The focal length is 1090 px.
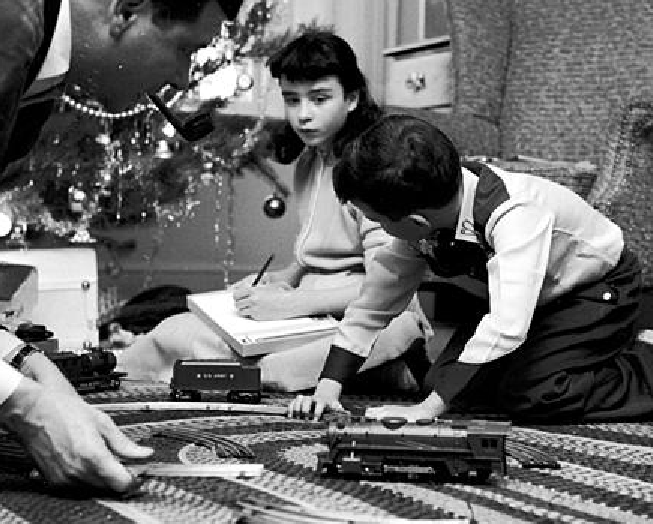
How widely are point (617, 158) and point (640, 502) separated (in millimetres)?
1245

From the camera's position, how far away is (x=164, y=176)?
8.15 feet

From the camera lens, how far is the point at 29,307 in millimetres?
1983

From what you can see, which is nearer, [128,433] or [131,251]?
[128,433]

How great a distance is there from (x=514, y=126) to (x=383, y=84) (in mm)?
976

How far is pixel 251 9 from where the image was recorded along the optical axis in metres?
2.52

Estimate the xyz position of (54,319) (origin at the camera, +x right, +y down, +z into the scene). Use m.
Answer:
(-0.51, 0.11, 2.07)

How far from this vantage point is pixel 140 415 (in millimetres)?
1405

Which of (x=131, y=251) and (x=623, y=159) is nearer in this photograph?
(x=623, y=159)

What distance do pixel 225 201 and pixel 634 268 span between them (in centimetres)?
193

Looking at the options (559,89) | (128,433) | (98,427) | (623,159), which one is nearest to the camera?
(98,427)

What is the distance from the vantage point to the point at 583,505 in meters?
0.95

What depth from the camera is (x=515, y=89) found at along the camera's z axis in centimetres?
265

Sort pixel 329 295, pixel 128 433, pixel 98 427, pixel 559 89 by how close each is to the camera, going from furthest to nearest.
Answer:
1. pixel 559 89
2. pixel 329 295
3. pixel 128 433
4. pixel 98 427

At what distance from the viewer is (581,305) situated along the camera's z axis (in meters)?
1.49

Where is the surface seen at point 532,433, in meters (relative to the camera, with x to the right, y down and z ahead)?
(0.25, 0.21, 1.33)

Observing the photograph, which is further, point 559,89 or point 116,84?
point 559,89

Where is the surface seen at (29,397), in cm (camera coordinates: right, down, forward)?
(-23, 11, 86)

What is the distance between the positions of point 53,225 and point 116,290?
45cm

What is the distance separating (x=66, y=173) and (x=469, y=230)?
4.05ft

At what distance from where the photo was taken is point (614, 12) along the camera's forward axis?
2.45m

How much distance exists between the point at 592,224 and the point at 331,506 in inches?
28.4

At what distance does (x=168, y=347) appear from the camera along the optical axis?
1.88 metres
